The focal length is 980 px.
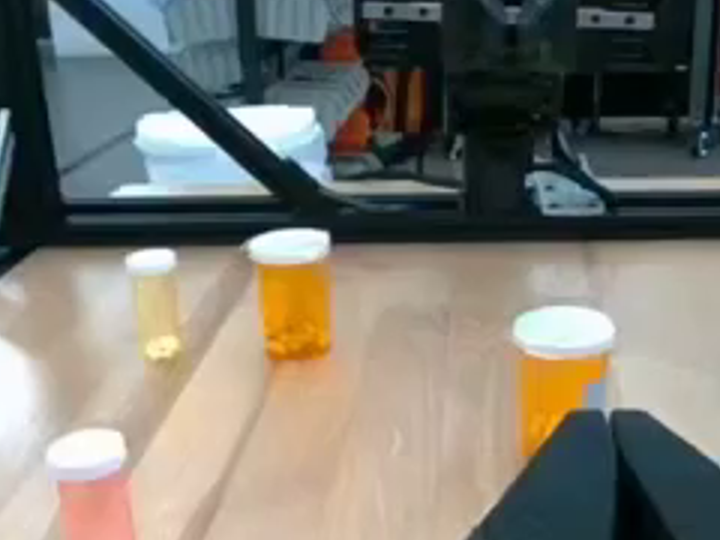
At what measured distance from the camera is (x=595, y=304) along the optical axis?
619mm

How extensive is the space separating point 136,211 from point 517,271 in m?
0.323

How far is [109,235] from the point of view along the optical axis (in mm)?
792

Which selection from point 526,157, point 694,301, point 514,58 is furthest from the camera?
point 526,157

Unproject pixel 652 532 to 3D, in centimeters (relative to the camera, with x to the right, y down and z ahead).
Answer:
(2.4, 2.2, 7.7)

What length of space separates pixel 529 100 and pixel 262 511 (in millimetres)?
395

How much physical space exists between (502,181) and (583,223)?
2.79 inches

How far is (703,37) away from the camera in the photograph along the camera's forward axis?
11.777 ft

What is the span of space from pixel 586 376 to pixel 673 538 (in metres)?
0.347

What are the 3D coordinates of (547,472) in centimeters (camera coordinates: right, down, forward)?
(1.7, 1.8, 8.5)

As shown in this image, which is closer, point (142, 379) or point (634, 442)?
point (634, 442)

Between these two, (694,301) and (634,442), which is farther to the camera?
(694,301)

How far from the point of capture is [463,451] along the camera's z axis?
1.496 ft

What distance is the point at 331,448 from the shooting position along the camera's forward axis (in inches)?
18.48

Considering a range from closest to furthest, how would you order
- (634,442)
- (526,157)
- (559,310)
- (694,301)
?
1. (634,442)
2. (559,310)
3. (694,301)
4. (526,157)

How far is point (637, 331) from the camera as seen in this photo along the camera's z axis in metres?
0.573

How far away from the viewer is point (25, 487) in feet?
1.509

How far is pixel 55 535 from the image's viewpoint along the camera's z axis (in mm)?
421

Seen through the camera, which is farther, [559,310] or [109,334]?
[109,334]

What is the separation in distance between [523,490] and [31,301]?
2.138 ft

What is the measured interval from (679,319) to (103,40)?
45.2 centimetres

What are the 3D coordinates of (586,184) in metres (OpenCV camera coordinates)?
(0.182, -0.068, 0.756)

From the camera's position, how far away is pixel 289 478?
0.449m
